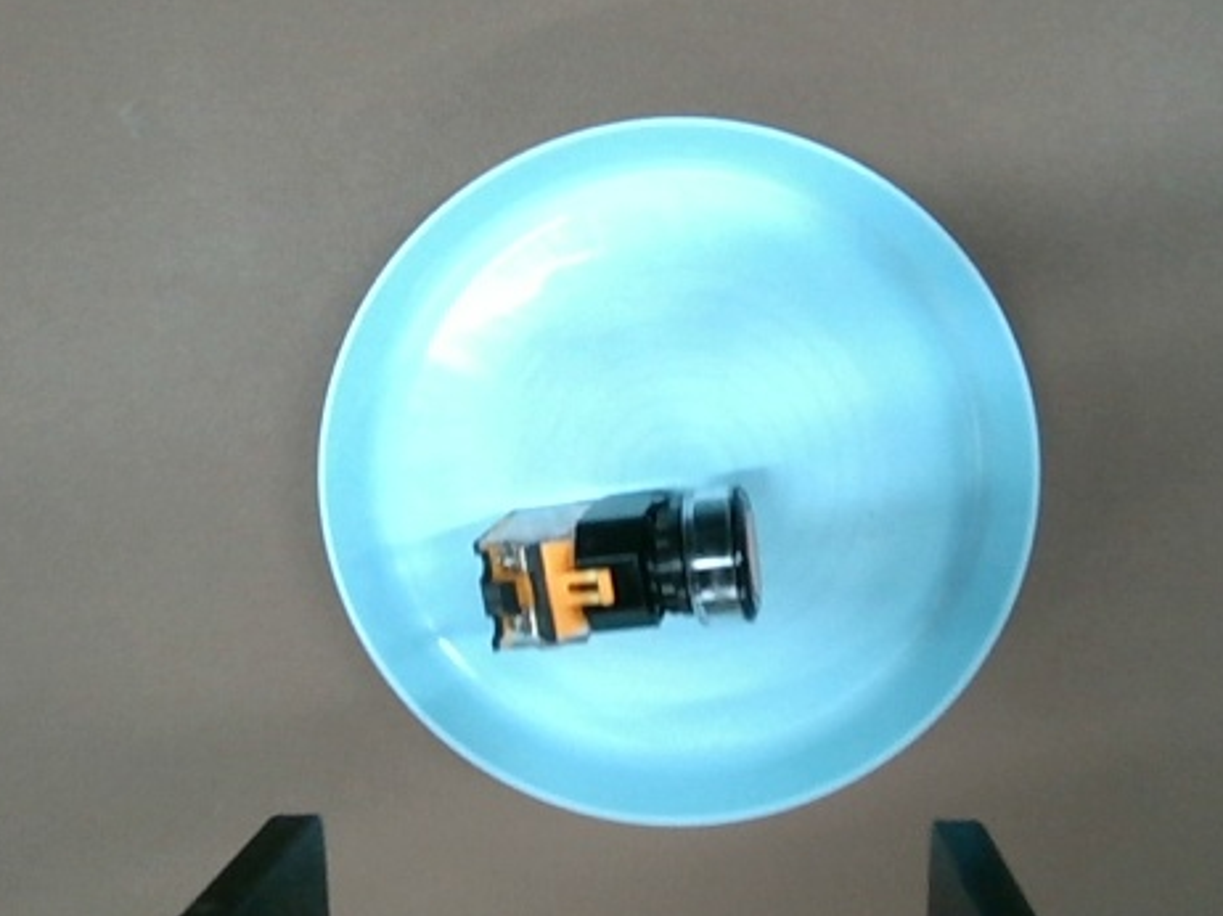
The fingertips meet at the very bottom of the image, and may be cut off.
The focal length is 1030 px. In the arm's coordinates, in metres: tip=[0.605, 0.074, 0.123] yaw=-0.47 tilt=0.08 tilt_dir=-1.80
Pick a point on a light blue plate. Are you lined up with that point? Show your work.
Light blue plate: at (663, 303)
Spot straight below the gripper: (646, 638)
Gap right in the picture ≈ 0.007 m
Gap up in the picture ≈ 0.091 m
Picture right, in the arm's axes = (cos(yaw), sin(yaw)) = (cos(-0.47), sin(-0.47)) = (0.892, -0.453)
Picture up, in the arm's axes = (-sin(yaw), cos(yaw)) = (0.453, 0.892)
Move = gap right * picture right + gap up * picture up = 0.007 * (0.892, -0.453) + 0.091 * (0.453, 0.892) = (0.047, 0.078) m
Goal = tip + move = (0.605, 0.074) + (0.047, 0.078) = (0.652, 0.152) m
Length of the move = sqrt(0.047^2 + 0.078^2) = 0.091 m
Lined up (within 0.02 m)? 0.091 >= 0.02, so no
